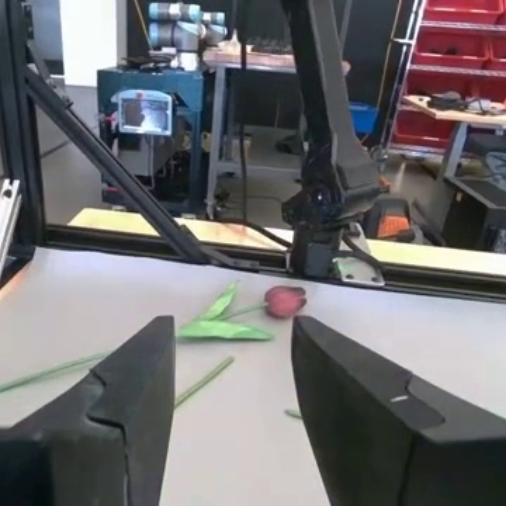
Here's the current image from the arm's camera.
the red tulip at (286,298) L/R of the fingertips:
right
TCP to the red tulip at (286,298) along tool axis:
14 in
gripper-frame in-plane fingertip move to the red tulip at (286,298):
right: 3 in, down: 6 in
